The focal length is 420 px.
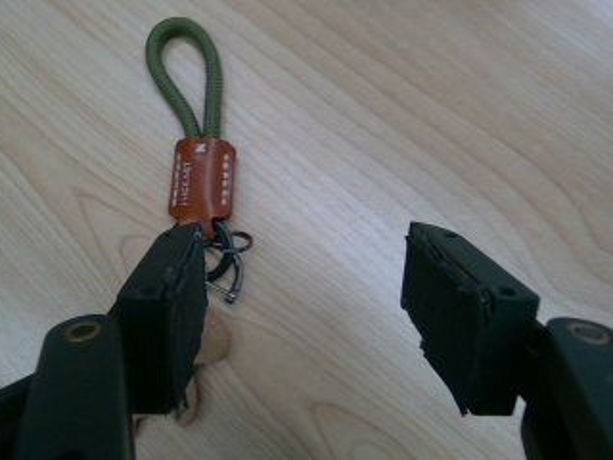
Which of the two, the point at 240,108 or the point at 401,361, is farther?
the point at 240,108

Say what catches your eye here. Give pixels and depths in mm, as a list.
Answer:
- orange-brown leather sleeve (202, 177): 160 mm

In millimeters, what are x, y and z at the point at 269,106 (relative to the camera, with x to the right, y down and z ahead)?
(-17, -54, 182)

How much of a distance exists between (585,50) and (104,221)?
22.1 centimetres

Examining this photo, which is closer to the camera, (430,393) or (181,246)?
(181,246)

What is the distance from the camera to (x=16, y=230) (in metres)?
0.165

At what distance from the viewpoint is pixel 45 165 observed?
172mm

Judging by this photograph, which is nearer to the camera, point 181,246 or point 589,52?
point 181,246

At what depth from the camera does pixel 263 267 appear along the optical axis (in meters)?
0.166

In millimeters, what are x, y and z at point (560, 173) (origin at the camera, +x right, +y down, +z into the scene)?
(103, -23, 179)

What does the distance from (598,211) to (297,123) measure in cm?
12.6

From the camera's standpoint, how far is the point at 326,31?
191 mm

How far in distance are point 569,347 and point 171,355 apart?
0.063 meters

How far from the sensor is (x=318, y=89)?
0.605ft

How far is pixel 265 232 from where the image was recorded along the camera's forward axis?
6.65 inches

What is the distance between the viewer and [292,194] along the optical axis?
0.173 m

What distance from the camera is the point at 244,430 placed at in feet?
0.499

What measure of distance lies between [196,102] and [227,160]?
0.037 metres
